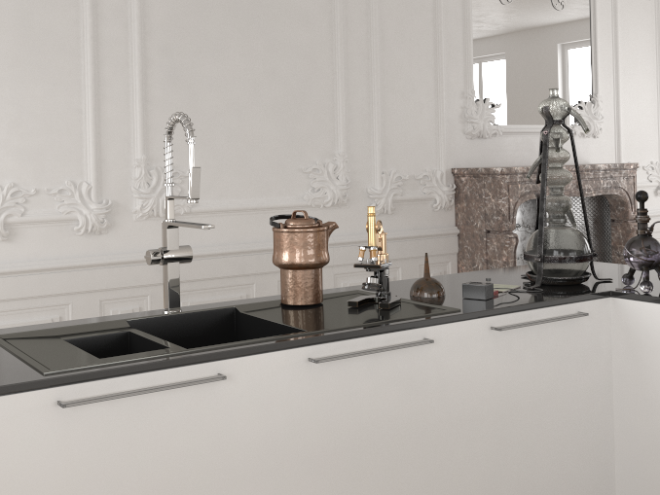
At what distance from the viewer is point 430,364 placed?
2.35 meters

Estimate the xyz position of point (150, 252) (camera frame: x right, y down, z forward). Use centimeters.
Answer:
(-51, 1, 246)

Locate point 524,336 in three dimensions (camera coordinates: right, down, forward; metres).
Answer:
(0.56, 0.25, 2.55)

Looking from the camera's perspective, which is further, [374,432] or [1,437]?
[374,432]

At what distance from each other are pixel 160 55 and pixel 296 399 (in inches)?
130

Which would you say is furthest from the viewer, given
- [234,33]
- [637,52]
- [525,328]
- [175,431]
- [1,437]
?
[637,52]

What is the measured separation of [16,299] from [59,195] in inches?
23.3

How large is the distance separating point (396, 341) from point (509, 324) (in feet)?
1.35

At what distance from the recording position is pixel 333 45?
561cm

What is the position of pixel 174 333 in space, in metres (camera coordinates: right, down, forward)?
(-0.44, 0.24, 2.47)

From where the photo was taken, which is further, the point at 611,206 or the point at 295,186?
the point at 611,206

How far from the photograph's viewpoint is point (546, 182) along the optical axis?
2.84m

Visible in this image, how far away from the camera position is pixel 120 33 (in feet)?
15.7

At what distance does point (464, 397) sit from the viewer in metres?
2.43

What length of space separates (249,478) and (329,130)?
383 centimetres

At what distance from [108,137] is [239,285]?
123 cm

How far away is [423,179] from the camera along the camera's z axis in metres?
6.12

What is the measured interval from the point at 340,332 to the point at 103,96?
3074 mm

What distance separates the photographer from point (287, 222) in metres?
2.60

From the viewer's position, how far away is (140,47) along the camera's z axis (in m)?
4.82

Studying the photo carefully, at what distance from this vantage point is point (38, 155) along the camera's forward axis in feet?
15.0

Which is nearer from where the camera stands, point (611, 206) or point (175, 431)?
point (175, 431)

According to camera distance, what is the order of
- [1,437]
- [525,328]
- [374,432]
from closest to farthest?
1. [1,437]
2. [374,432]
3. [525,328]
